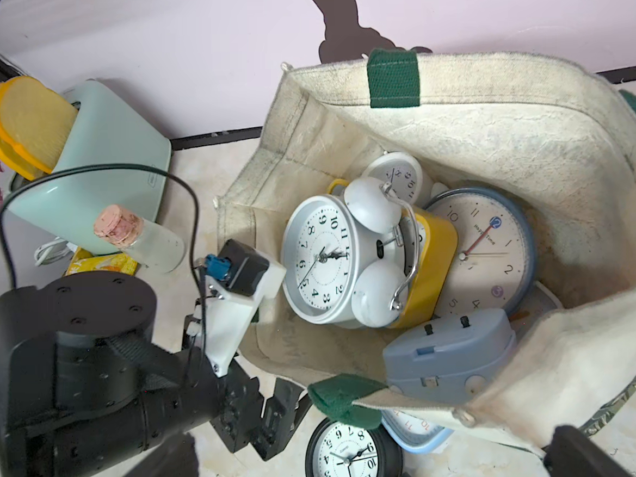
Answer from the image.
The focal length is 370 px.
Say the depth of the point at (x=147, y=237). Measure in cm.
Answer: 56.9 centimetres
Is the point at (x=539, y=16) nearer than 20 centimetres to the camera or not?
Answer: no
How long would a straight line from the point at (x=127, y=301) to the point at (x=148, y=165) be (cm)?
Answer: 46.9 centimetres
